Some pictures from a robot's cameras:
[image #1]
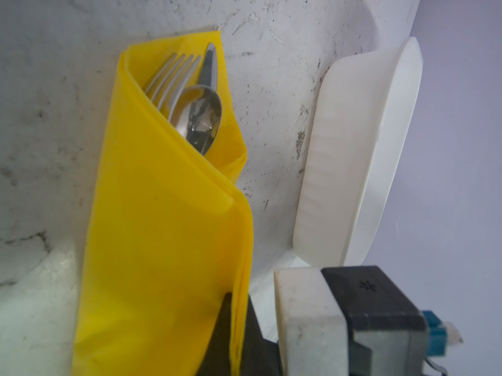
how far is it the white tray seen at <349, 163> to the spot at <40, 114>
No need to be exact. ~207 mm
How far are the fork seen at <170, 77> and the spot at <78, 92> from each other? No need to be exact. ~38 mm
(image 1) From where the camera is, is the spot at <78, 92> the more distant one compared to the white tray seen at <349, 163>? no
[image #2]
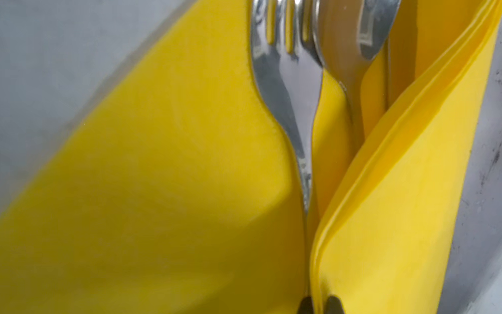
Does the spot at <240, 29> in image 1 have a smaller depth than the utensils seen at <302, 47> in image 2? no
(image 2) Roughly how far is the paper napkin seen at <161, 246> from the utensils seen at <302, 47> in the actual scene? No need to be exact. ~57 mm
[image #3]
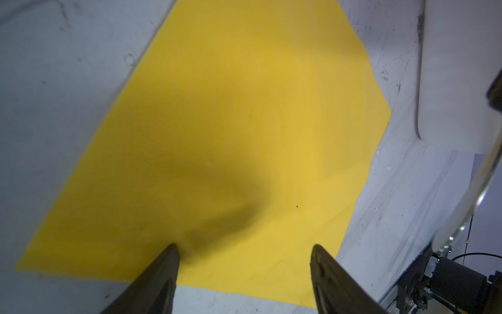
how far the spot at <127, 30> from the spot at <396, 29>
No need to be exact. ~229 mm
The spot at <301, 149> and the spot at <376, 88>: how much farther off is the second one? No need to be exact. ~40 mm
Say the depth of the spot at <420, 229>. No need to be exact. ~292 mm
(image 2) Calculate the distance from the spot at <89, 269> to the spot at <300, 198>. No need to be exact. ~53 mm
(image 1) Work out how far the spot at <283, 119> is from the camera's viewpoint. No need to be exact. ~187 mm
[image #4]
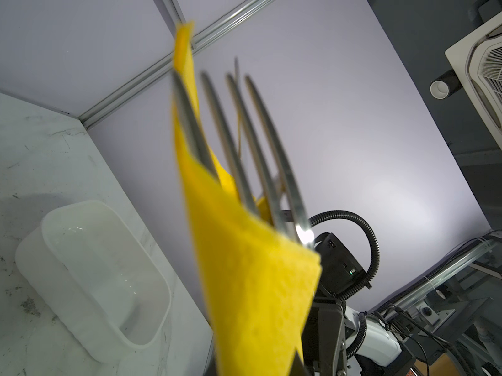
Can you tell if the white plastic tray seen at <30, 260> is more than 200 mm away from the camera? yes
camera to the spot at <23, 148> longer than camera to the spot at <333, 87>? no
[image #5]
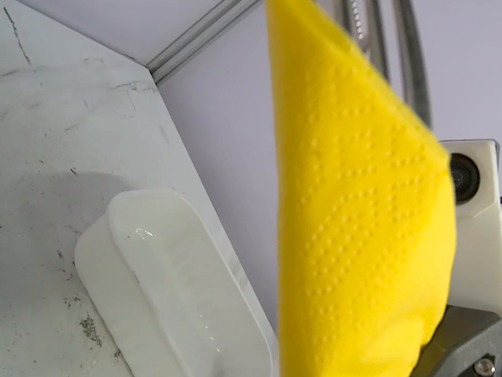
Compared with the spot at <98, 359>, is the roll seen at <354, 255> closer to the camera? yes
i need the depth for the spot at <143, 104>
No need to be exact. ~682 mm
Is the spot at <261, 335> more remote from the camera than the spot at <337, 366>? yes
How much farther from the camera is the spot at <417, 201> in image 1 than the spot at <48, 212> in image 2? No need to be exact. 432 mm
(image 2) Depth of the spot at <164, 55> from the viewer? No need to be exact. ~75 mm
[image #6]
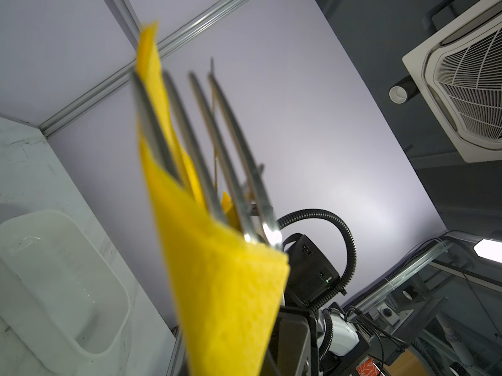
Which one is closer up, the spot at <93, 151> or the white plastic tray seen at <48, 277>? the white plastic tray seen at <48, 277>
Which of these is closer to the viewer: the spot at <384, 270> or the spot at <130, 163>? the spot at <130, 163>
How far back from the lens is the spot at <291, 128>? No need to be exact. ~719 mm
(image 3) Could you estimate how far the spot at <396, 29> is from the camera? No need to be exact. ~172 mm
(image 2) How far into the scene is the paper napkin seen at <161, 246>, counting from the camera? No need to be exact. ~86 mm
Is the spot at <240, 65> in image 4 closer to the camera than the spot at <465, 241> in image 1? no
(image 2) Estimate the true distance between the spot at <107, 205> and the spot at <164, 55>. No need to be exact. ~31 mm
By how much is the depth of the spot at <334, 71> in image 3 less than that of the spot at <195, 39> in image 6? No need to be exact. 530 mm
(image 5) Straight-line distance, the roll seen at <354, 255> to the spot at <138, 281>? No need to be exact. ~312 mm
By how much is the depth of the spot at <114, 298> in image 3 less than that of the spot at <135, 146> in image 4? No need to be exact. 609 mm
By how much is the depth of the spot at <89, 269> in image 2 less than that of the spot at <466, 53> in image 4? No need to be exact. 1357 mm
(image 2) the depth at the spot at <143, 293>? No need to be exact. ~87 mm
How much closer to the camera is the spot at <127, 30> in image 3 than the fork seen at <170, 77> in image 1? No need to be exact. 23 mm
